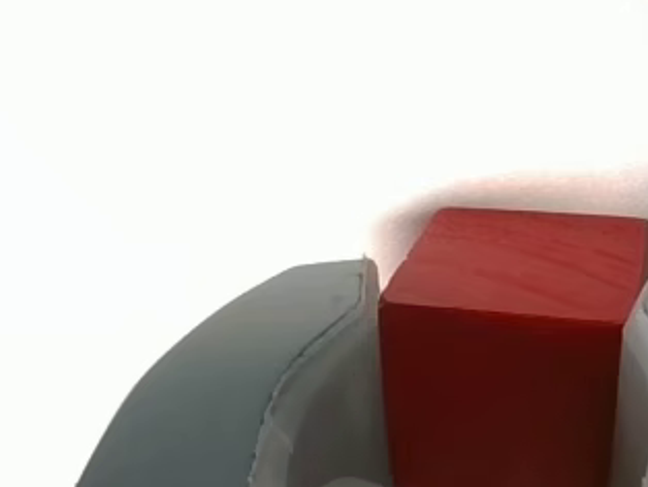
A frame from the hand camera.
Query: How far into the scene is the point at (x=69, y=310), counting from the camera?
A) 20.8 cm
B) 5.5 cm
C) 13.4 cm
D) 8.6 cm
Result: A)
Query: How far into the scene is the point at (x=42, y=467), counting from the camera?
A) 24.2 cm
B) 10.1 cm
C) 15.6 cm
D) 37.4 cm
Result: A)
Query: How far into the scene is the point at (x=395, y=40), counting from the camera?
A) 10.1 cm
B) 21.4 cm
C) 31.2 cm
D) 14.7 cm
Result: D)
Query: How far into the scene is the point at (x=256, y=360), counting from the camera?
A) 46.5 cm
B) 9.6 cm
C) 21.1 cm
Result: B)
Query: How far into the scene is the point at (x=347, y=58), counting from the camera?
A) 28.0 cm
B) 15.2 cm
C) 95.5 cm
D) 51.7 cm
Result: B)
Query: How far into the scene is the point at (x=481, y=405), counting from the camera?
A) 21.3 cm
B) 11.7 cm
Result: B)
